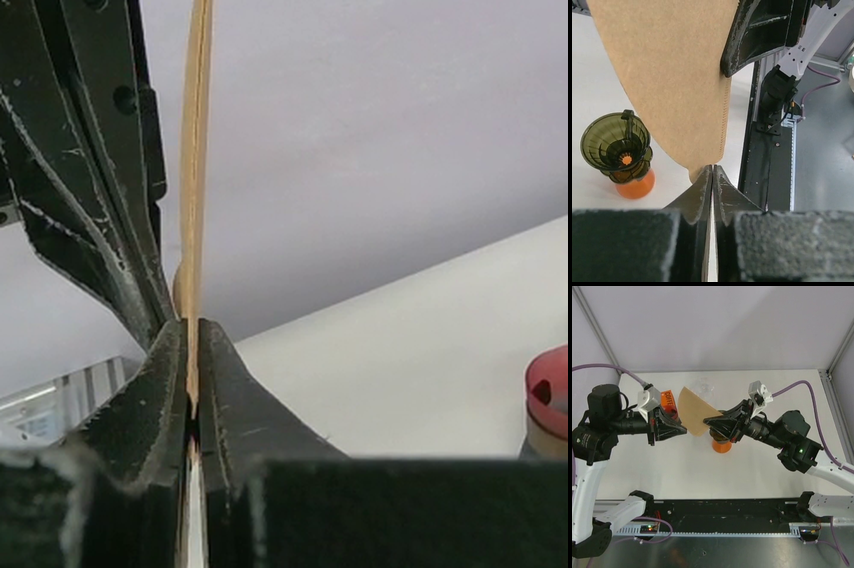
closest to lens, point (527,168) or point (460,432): point (460,432)
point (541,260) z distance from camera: 32.3 inches
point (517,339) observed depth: 28.7 inches
